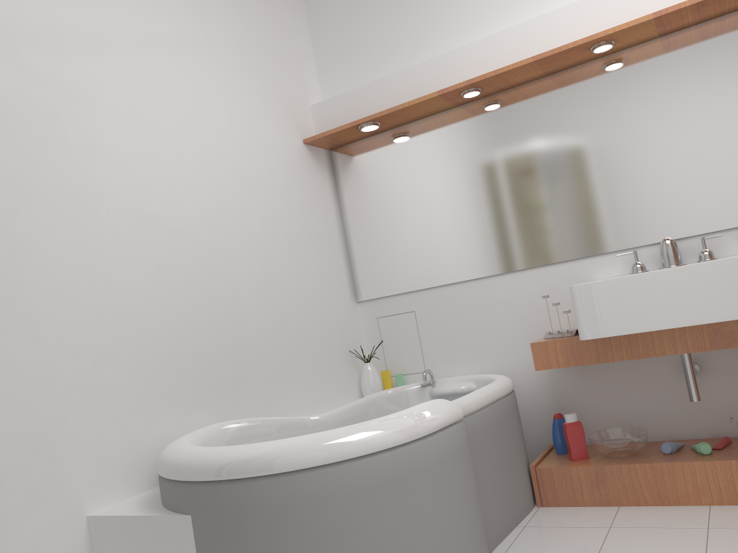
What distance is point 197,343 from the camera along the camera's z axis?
251 centimetres

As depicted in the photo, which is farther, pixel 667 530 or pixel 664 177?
pixel 664 177

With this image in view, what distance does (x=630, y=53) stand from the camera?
9.41 feet

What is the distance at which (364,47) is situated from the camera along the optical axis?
3.55 meters

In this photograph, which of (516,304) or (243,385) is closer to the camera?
(243,385)

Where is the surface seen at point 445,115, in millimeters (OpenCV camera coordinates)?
(398, -835, 3312)

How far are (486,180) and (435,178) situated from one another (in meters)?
0.28

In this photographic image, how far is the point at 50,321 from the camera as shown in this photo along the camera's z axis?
2.00 meters

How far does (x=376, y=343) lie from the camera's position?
3566 mm

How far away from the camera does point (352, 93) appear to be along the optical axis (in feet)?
11.3

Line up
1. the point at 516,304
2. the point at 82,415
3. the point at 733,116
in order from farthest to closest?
the point at 516,304, the point at 733,116, the point at 82,415

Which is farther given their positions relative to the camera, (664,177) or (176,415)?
(664,177)

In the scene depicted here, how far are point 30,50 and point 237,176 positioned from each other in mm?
996

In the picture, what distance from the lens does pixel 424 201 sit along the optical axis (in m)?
3.39

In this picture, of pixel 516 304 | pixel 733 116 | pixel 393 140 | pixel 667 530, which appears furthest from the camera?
pixel 393 140

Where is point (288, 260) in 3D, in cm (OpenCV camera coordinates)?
(-39, -8, 313)

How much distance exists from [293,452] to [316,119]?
232 centimetres

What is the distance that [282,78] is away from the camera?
3380 millimetres

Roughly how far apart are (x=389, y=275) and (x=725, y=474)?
1809 millimetres

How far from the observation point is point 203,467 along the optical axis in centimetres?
173

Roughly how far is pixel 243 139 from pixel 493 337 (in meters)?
1.56

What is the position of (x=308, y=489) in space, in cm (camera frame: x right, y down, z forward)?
(-16, 55, 165)

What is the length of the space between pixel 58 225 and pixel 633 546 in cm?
222
